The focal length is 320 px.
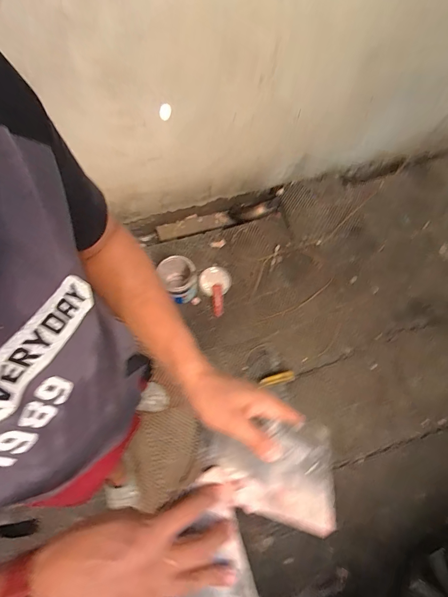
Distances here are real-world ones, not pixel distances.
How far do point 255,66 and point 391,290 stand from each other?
1176 mm

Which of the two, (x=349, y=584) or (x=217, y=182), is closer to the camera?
(x=349, y=584)

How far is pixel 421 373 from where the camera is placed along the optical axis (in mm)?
1515

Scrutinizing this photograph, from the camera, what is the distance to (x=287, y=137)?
59.50 inches

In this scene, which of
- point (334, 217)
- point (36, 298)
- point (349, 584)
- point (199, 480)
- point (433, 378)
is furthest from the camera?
point (334, 217)

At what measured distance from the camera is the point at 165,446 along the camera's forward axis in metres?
1.358

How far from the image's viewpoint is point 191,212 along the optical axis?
5.760ft

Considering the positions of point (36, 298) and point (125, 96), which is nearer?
point (36, 298)

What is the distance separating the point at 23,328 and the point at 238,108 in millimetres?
1373

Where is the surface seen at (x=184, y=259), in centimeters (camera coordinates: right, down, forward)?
(-17.1, -17.1, 139.7)

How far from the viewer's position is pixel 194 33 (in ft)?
3.037

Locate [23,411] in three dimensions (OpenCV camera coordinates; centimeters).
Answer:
(-18.8, 10.7, 30.1)

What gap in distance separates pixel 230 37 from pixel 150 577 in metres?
1.311

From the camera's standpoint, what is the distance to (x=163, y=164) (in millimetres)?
1348

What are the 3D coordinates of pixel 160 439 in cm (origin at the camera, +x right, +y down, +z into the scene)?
(-27.0, 60.4, 136.9)

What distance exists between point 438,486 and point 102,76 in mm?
1936

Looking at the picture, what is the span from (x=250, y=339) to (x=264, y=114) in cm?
100.8

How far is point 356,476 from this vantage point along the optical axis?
151.6 centimetres

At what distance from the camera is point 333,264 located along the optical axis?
165.4 cm

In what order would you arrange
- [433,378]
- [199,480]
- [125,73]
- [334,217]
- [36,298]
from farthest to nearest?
[334,217]
[433,378]
[125,73]
[199,480]
[36,298]

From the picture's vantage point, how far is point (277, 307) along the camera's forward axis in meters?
1.590

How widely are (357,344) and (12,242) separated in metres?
1.583

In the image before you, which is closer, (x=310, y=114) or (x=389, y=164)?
(x=310, y=114)
